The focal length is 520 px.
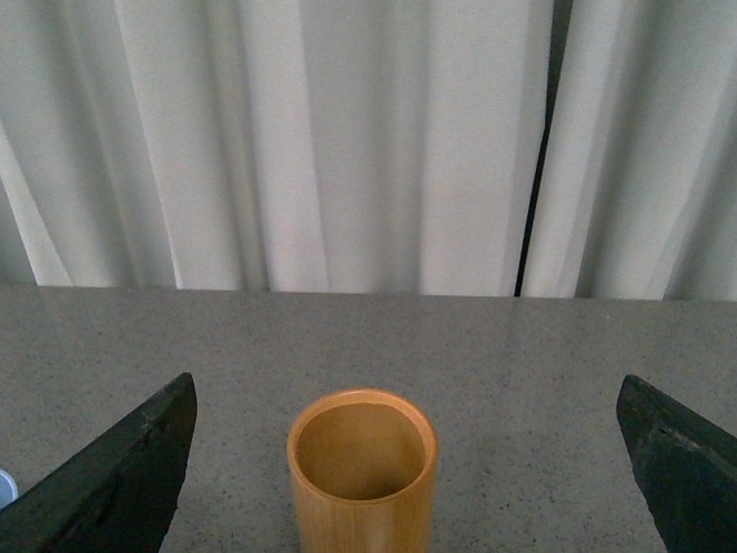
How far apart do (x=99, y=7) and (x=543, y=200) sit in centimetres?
52.8

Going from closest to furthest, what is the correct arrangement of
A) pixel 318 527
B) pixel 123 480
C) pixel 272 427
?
pixel 123 480, pixel 318 527, pixel 272 427

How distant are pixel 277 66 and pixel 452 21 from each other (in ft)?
0.574

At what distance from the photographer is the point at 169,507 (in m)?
0.089

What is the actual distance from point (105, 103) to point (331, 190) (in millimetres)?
294

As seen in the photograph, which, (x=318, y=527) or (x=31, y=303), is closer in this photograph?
(x=318, y=527)

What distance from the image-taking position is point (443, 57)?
1.656ft

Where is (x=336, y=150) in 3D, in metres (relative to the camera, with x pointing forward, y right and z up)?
(0.553, -0.034, 0.137)

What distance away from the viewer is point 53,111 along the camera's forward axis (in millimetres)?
553

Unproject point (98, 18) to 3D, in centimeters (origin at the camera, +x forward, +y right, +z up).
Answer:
(53.6, -28.9, 27.7)

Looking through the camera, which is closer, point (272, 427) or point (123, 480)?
point (123, 480)

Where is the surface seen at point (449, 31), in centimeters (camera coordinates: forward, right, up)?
(49.2, 7.8, 23.6)

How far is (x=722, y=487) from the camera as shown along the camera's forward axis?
7.6 cm

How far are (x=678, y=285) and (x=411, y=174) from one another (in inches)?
14.99

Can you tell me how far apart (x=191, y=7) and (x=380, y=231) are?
31.7cm

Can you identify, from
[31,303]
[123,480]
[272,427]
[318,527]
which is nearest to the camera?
[123,480]

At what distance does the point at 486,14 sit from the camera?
477 millimetres

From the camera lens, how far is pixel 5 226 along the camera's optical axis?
661 mm

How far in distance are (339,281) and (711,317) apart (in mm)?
445

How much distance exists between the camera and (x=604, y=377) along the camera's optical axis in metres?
0.520

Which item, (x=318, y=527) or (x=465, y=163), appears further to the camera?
(x=465, y=163)

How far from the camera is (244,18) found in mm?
510

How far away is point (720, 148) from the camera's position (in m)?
0.560
